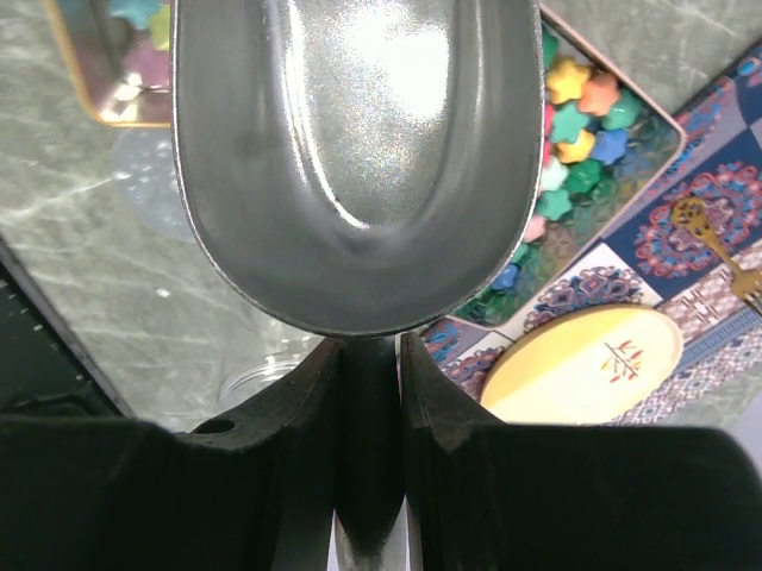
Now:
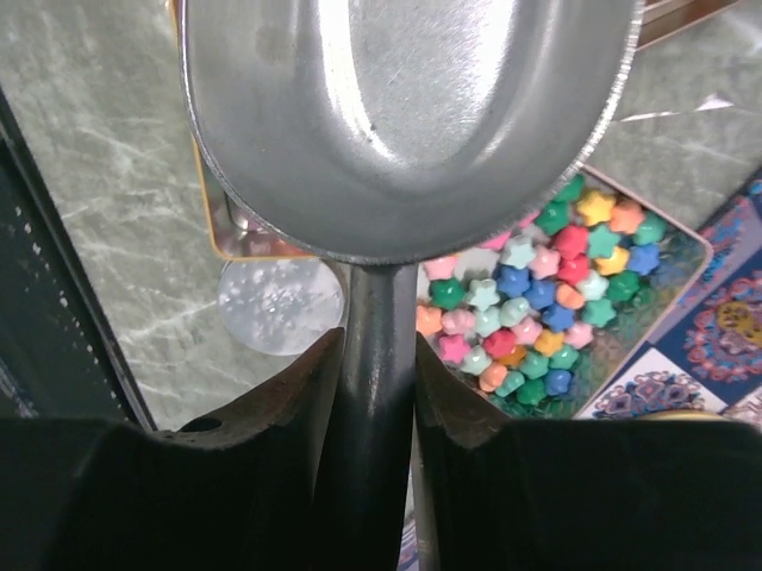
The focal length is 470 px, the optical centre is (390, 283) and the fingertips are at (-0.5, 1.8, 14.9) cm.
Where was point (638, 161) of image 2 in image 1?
[622, 25]
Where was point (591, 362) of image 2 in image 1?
[540, 256]
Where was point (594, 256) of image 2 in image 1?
[557, 140]
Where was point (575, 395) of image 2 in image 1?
[520, 290]
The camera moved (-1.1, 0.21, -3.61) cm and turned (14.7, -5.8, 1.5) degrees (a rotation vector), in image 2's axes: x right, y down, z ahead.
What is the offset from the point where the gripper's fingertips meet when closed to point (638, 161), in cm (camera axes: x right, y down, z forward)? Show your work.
Same point in image 1: (622, 25)
Lens distortion: small
With the camera's turn undone = (622, 25) rotated by (-14.7, 5.8, -1.5) degrees = (652, 150)
Parallax in x = 652 − 638 = 14 px
Pixels from centre = 652 − 390 = 262 px
Depth = (focal length × move right − pixels from centre × move ahead) ÷ parallax = (470 × (-1.1) − 262 × (-3.61)) ÷ 14 = (-517 − (-945.82)) ÷ 14 = 428.82 ÷ 14 = 30.6 cm
Right of the camera ≈ 16.4 cm
Down from the camera ≈ -8.1 cm
Offset = (right, down, depth) − fingertips = (16.4, -8.1, 30.6) − (-0.5, 1.8, 14.9) = (16.9, -9.9, 15.7) cm
Between the fingers? no
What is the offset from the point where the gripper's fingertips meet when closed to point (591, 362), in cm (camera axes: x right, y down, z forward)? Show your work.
Same point in image 1: (540, 256)
Lens distortion: small
With the camera's turn undone = (540, 256) rotated by (-14.7, 5.8, -1.5) degrees = (599, 374)
Parallax in y = 374 − 362 = 12 px
Pixels from centre = 374 − 283 = 91 px
Depth = (focal length × move down − pixels from centre × move ahead) ÷ parallax = (470 × 0.21 − 91 × (-3.61)) ÷ 12 = (98.7 − (-328.51)) ÷ 12 = 427.21 ÷ 12 = 35.6 cm
Right of the camera = (x − centre x) × depth ÷ focal length = (591 − 390) × 35.6 ÷ 470 = 15.2 cm
Down from the camera = (y − centre y) × depth ÷ focal length = (362 − 283) × 35.6 ÷ 470 = 6.0 cm
Offset = (right, down, depth) − fingertips = (15.2, 6.0, 35.6) − (-0.5, 1.8, 14.9) = (15.7, 4.2, 20.7) cm
Between the fingers? no
